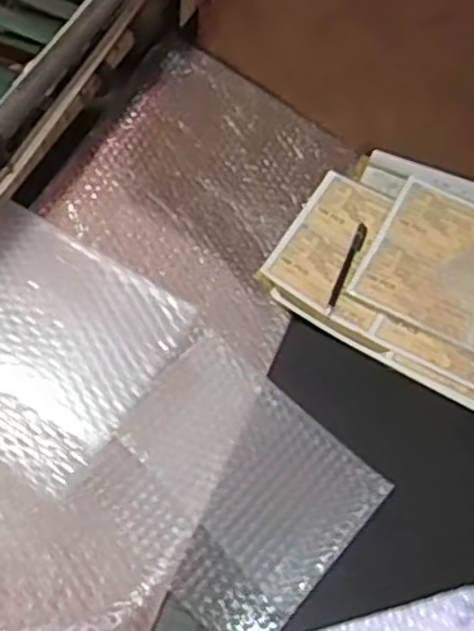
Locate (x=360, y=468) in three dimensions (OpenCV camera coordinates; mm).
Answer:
(124, 155, 772)

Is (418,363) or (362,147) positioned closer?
(418,363)

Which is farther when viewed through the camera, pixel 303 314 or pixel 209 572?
pixel 303 314

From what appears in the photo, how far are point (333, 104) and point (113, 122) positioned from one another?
1.032 ft

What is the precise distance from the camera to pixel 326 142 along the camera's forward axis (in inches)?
39.86

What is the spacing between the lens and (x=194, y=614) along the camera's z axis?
690 millimetres

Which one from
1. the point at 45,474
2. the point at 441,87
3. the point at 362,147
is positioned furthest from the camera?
the point at 362,147

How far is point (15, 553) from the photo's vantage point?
649 millimetres

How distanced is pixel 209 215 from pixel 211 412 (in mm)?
250

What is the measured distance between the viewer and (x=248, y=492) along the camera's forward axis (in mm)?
737

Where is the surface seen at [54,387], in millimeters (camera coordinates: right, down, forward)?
(-163, 65, 653)

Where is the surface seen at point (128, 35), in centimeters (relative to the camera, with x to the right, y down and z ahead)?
(-12.5, -32.3, 84.2)

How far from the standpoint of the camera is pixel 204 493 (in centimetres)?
72.9

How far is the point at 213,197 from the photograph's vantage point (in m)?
0.901

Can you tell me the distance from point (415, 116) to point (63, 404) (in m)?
0.622

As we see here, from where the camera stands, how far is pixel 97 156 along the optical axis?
2.788 ft

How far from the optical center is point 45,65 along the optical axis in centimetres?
72.4

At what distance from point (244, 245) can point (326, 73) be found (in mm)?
285

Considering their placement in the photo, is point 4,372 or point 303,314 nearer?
point 4,372

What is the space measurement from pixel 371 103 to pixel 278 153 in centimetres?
14.8

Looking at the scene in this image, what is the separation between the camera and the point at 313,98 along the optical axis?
3.349ft

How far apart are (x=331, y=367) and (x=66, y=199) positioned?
0.355m

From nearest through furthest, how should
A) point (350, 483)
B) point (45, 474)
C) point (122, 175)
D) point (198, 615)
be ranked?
point (45, 474) → point (198, 615) → point (350, 483) → point (122, 175)
